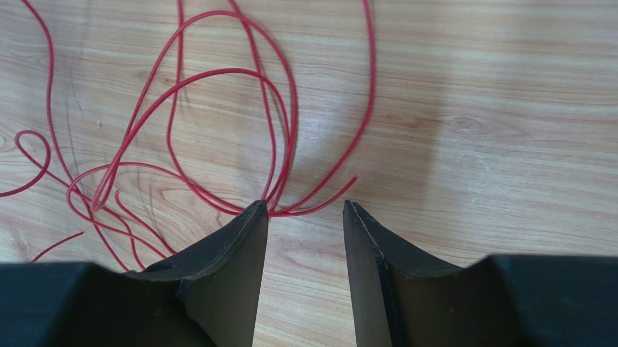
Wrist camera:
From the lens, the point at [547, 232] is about 0.129 meters away.
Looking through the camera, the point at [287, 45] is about 0.139 meters away.
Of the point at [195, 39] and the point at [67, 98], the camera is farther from the point at [67, 98].
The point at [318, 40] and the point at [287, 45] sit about 0.015 meters from each other.
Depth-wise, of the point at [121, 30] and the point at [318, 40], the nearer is the point at [318, 40].
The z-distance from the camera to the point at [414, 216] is 0.144 meters.
